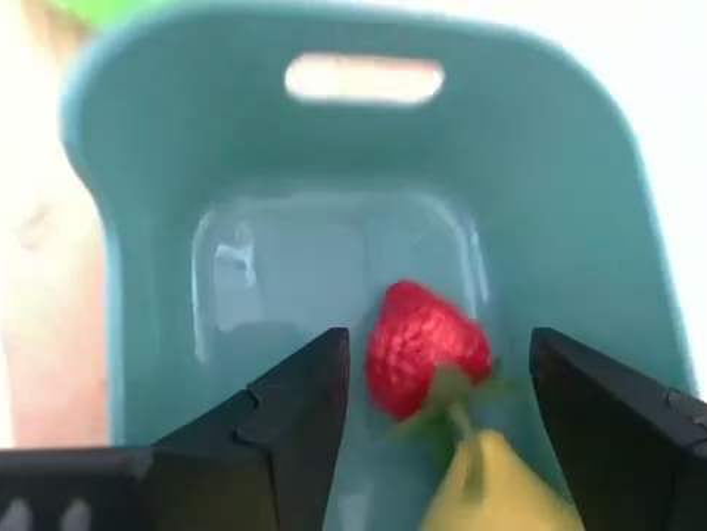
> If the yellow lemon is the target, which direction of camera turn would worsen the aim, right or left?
left
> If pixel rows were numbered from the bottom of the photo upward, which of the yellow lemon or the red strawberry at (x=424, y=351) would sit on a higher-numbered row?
the red strawberry
